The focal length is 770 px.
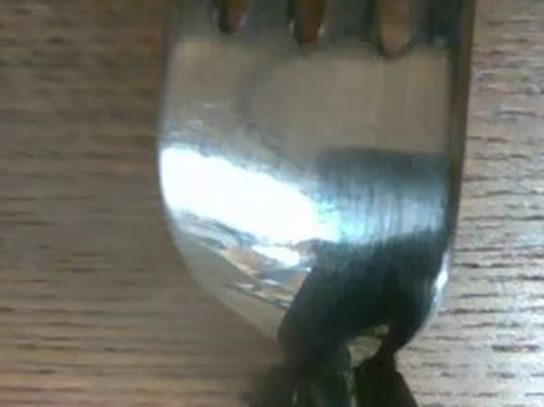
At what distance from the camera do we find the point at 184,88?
0.072 meters

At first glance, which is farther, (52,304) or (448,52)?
(52,304)

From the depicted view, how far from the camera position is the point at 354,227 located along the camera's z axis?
0.247ft

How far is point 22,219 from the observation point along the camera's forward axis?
3.57 inches

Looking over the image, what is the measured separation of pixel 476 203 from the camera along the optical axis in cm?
8.3

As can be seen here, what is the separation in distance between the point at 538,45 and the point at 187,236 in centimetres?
4.0

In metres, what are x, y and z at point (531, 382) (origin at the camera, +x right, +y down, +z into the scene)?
(0.032, 0.022, 0.095)

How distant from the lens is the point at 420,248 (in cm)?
7.7

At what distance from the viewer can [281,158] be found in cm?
7.3

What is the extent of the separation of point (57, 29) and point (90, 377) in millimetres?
47

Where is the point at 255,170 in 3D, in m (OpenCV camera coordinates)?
(-0.001, -0.003, 0.074)

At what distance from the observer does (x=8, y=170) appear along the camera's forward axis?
0.087 m

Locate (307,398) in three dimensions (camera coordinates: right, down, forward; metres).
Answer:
(0.004, 0.021, 0.085)

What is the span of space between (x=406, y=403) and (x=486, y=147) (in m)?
0.028

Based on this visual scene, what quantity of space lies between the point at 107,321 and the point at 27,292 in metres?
0.010

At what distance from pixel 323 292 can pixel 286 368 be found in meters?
0.022

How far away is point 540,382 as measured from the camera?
3.75 inches

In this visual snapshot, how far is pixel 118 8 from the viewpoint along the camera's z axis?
0.076 m

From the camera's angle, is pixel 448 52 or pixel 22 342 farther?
pixel 22 342

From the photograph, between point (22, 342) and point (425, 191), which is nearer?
point (425, 191)

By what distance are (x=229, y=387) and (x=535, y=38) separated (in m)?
0.058
